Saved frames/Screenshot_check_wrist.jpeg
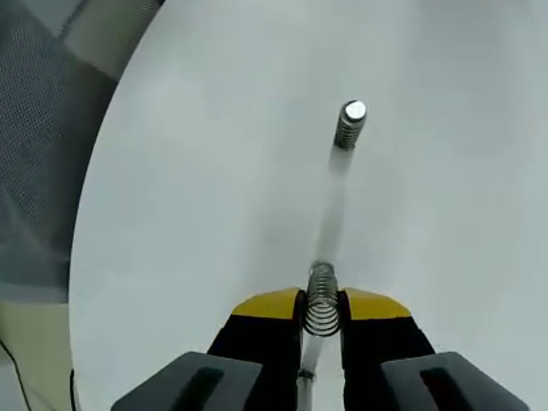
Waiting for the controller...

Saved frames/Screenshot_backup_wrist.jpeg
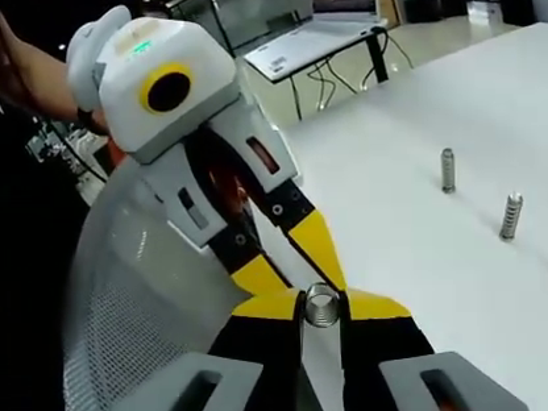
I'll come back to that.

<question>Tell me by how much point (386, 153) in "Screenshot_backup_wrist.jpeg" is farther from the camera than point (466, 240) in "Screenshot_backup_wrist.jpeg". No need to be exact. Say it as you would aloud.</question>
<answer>Fifteen centimetres.</answer>
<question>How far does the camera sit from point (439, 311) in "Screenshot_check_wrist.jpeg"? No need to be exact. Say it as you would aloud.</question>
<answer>Seventeen centimetres.</answer>
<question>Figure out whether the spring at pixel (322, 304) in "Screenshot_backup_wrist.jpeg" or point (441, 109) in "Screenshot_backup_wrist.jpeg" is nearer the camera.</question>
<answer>The spring at pixel (322, 304) in "Screenshot_backup_wrist.jpeg".</answer>
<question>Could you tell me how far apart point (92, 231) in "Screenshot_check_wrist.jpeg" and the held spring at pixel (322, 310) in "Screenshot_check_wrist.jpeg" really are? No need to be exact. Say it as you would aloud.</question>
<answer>Twenty-two centimetres.</answer>
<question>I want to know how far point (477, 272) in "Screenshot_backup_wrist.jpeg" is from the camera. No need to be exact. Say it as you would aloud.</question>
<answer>Twenty centimetres.</answer>
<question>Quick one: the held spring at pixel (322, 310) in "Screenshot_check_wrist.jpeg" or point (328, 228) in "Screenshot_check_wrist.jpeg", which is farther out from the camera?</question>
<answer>Point (328, 228) in "Screenshot_check_wrist.jpeg".</answer>
